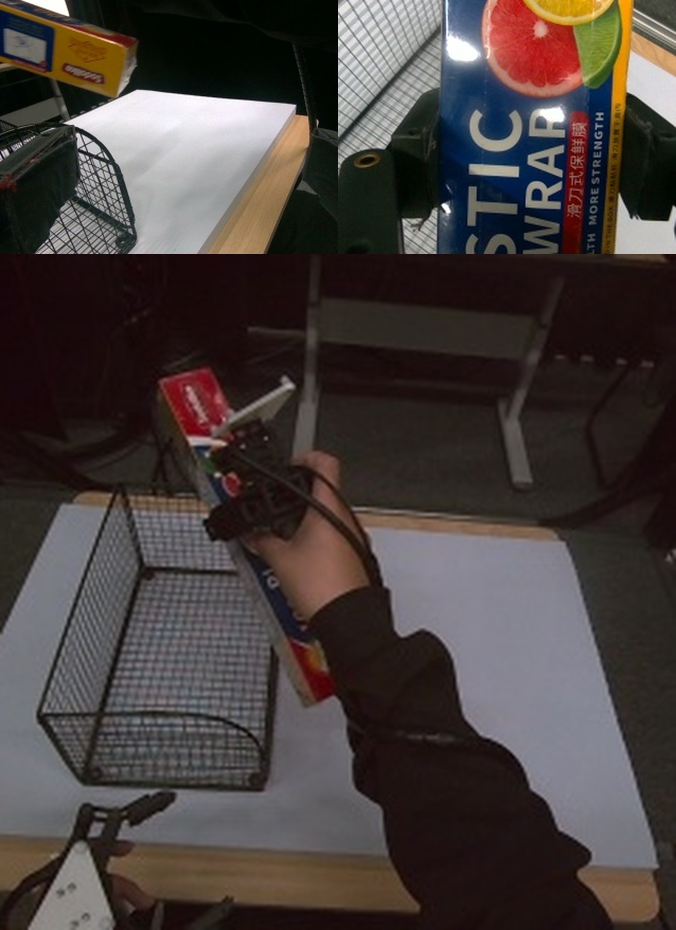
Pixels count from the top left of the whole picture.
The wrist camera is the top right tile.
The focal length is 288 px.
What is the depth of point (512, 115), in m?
0.070
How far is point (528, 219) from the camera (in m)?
0.069
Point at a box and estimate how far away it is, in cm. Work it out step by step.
Pixel: (534, 101)
Edges: (441, 92), (624, 97)
Size in pixels = √((624 - 441)² + (97 - 92)²) = 183 px
True size ≈ 4.6 cm
Depth = focal length × true size / size in pixels = 288 × 4.6 / 183 = 7.2 cm
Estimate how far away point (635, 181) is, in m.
0.069
